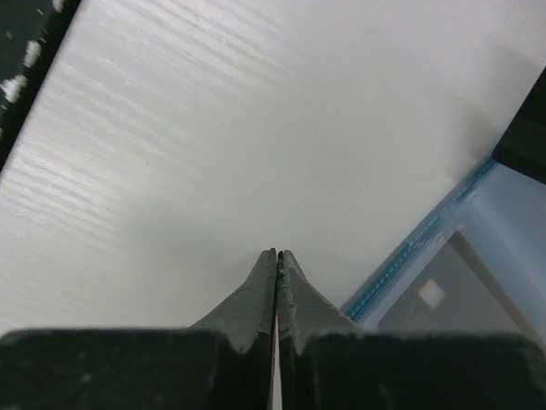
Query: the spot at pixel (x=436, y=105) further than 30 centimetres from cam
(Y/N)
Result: N
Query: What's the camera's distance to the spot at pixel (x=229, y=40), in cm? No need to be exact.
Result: 14
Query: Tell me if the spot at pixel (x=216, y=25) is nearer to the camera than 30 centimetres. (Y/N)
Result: Y
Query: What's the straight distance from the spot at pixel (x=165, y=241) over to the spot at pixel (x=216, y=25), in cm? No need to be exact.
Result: 8
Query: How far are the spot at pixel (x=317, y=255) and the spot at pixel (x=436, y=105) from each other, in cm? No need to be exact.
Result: 8
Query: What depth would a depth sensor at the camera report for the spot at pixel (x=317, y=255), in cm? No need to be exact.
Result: 16
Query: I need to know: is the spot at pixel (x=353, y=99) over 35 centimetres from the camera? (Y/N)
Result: N
